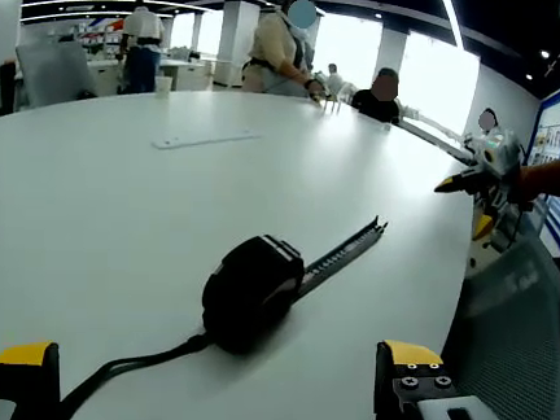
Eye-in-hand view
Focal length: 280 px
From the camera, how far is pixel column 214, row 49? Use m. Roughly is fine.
5.26 m, roughly.
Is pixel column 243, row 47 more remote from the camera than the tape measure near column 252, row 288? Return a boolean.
True
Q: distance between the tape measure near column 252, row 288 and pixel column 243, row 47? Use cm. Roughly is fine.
Straight line: 619 cm.
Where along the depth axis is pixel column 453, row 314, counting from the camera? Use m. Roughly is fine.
About 0.32 m.
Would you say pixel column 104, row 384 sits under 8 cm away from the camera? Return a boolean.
False
